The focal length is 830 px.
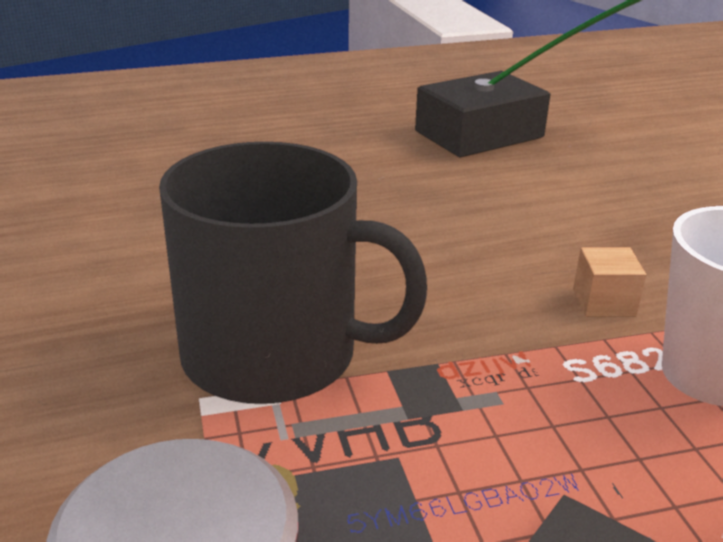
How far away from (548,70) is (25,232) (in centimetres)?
52.7

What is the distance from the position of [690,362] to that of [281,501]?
8.27 inches

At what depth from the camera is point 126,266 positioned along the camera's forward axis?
1.608 feet

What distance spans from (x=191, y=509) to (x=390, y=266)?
0.788ft

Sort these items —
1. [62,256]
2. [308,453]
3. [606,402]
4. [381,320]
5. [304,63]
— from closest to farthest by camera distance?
1. [308,453]
2. [606,402]
3. [381,320]
4. [62,256]
5. [304,63]

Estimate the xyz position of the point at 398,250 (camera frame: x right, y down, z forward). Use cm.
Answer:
(1.6, -0.9, 36.3)

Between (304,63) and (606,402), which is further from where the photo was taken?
(304,63)

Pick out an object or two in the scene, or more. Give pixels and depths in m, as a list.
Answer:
- mug (275,276): 0.350 m

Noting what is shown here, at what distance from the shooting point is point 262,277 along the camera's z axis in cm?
34.9

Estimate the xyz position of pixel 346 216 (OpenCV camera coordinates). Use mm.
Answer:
(-7, -24, 362)

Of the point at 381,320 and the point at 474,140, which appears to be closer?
the point at 381,320

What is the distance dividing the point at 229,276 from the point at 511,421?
145mm

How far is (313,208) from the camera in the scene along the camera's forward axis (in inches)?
16.55

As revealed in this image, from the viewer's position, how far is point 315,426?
374mm

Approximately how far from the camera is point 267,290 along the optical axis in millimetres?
353

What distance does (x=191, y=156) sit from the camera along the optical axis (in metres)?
0.394

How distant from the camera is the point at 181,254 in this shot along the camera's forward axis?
0.358 metres

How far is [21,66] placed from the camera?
310.5 centimetres
